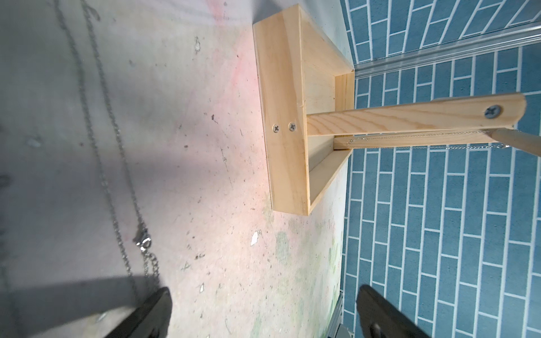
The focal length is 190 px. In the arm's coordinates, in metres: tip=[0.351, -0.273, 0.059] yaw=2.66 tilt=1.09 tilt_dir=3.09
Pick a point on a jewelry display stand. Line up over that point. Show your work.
Jewelry display stand: pixel (288, 87)
Going straight down, the gripper lands at: (200, 264)
Offset right in the picture ≈ 0.064 m
Offset up in the picture ≈ 0.113 m
Picture right, in the arm's axes = (cos(yaw), sin(yaw)) = (cos(2.66), sin(2.66)) = (-0.886, 0.463)
Picture up, in the arm's axes = (-sin(yaw), cos(yaw)) = (-0.463, -0.886)
Move = offset right · picture right + offset up · picture up = 0.064 · (-0.886, 0.463) + 0.113 · (-0.463, -0.886) = (-0.109, -0.070) m
Goal = tip + move = (0.351, -0.273) + (-0.109, -0.070) = (0.242, -0.343) m
Length of the move = √((-0.109)² + (-0.070)²) = 0.130 m
Lined up before the move (within 0.02 m)? 0.130 ≥ 0.02, so no
